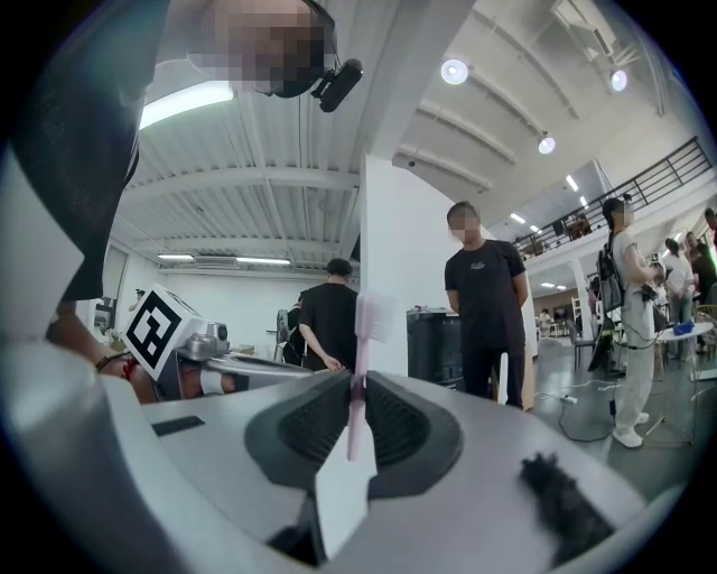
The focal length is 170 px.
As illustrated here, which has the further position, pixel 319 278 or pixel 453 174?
pixel 453 174

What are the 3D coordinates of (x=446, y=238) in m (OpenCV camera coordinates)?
(1.249, -0.729, 2.282)

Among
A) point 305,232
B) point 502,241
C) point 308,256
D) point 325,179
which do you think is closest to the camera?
point 502,241

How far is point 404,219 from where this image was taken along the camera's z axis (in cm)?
216.3

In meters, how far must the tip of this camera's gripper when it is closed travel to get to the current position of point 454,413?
0.07

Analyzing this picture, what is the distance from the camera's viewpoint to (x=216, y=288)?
12.181ft

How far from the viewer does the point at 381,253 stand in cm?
104.0

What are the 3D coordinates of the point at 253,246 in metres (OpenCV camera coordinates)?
(-2.137, -0.829, 2.979)

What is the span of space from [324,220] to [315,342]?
6.854 ft

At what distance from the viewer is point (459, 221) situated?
2.921 ft

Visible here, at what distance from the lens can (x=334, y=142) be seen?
4.356 ft

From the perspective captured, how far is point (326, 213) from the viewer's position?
95.98 inches

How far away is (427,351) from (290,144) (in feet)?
7.42

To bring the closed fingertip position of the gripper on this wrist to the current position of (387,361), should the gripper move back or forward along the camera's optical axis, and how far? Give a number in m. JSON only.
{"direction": "forward", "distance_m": 0.795}

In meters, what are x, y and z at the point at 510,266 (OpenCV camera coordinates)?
(0.823, -0.119, 0.754)

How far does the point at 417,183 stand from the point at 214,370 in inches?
125.10

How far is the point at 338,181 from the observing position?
64.95 inches

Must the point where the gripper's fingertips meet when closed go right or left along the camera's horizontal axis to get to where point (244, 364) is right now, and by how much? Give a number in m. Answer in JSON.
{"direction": "left", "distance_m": 0.102}

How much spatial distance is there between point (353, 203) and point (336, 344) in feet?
5.20

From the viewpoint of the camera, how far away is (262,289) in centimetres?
395.9

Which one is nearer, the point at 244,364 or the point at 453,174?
the point at 244,364

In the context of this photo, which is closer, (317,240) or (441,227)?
(441,227)

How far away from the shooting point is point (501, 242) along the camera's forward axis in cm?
79.6

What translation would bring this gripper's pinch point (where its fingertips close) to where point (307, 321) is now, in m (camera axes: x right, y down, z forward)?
(-0.392, 0.194, 1.100)

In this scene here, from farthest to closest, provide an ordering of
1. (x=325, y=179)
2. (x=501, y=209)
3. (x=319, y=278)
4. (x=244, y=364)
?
(x=501, y=209), (x=319, y=278), (x=325, y=179), (x=244, y=364)

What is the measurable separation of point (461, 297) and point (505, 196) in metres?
6.56

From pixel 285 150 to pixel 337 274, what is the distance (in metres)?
1.43
